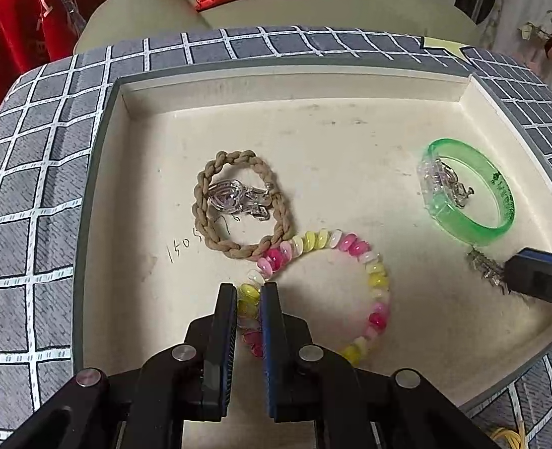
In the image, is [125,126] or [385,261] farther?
[125,126]

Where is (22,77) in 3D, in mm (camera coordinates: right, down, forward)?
(-276, -161, 228)

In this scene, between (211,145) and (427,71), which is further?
(427,71)

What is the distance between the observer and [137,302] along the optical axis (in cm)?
12.6

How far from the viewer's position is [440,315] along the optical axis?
13.5 cm

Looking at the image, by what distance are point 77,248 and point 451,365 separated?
0.174 metres

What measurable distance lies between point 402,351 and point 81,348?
0.430ft

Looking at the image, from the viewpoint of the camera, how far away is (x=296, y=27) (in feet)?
0.937

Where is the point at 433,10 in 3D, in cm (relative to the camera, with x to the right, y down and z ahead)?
(43.1, -55.0, 59.7)

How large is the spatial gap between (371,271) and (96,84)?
0.844ft

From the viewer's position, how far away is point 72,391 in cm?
5.7

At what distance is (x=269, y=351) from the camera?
8.3 centimetres

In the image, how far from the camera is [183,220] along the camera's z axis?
0.150m

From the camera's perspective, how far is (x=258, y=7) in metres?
0.537

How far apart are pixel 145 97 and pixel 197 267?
0.121 meters

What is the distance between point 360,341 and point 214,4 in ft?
2.343

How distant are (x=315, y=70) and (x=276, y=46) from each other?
10.0cm

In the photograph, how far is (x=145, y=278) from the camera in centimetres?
13.2

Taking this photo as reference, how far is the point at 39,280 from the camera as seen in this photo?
0.417 feet

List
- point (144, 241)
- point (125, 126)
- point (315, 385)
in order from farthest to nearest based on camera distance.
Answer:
point (125, 126) > point (144, 241) > point (315, 385)

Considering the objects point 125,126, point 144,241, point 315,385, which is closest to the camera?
point 315,385

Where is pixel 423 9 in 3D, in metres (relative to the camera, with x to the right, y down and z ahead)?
(0.400, -0.548, 0.598)

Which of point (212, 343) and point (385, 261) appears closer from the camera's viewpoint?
point (212, 343)
